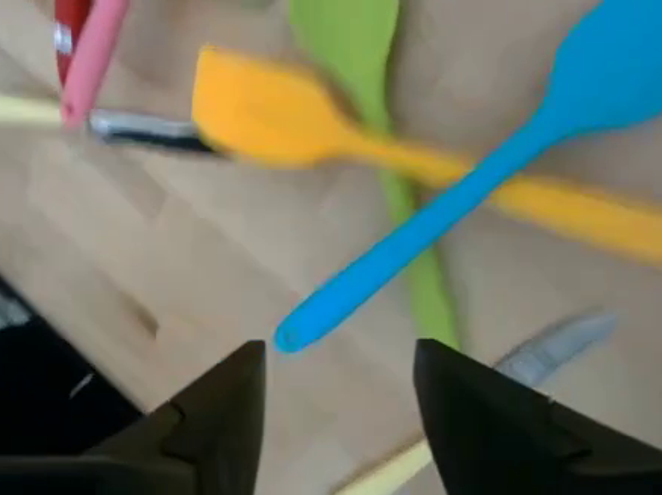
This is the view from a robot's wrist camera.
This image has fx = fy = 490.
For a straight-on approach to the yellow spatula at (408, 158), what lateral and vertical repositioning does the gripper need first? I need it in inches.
1.4 inches right, 1.3 inches up

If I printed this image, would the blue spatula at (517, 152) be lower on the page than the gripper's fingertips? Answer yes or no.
no

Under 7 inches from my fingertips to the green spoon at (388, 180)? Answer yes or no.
yes

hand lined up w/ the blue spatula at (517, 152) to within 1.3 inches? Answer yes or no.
no

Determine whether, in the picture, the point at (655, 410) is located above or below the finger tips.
below

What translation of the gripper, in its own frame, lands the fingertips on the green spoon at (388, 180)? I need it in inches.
1.1 inches right, 0.8 inches up, 4.2 inches forward

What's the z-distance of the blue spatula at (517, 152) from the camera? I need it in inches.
6.6 inches

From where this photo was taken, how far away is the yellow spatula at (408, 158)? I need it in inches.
7.5 inches

